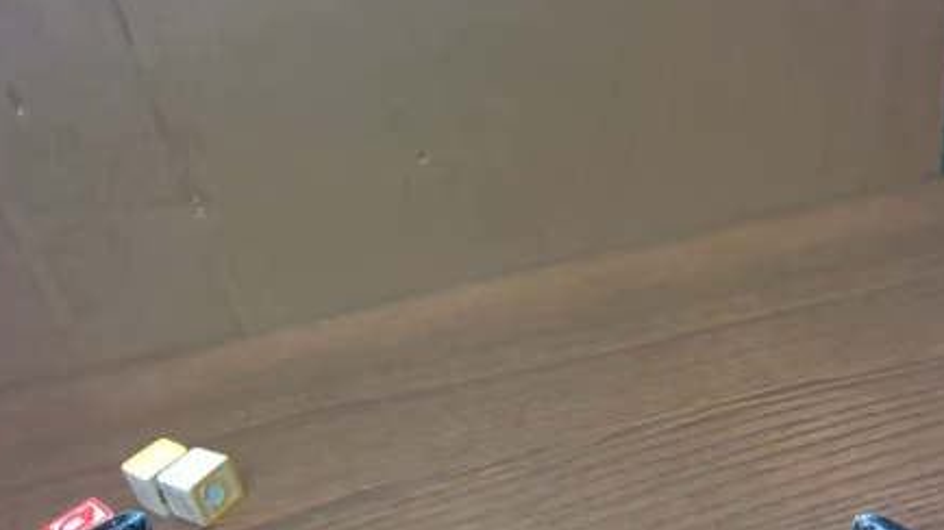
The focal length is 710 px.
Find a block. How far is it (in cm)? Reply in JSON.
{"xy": [201, 485], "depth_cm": 39.6}
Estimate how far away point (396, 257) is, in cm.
62.5
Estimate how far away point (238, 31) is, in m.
0.538
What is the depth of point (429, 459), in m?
0.419
